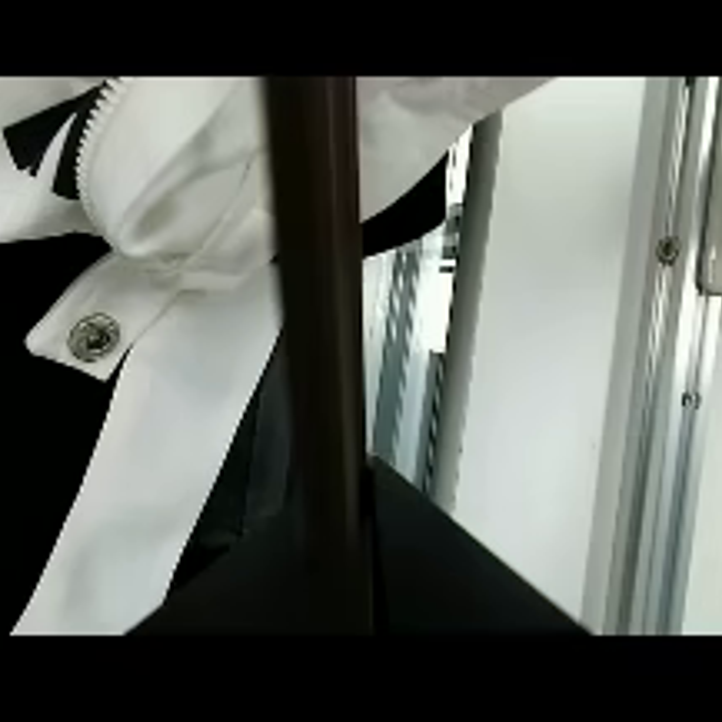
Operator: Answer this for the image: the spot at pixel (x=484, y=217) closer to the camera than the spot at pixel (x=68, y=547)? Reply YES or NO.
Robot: NO
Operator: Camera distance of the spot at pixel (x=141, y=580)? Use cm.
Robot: roughly 22.8 centimeters
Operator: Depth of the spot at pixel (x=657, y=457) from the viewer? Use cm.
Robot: roughly 30.1 centimeters
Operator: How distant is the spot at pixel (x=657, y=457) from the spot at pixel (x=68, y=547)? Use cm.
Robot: roughly 20.9 centimeters
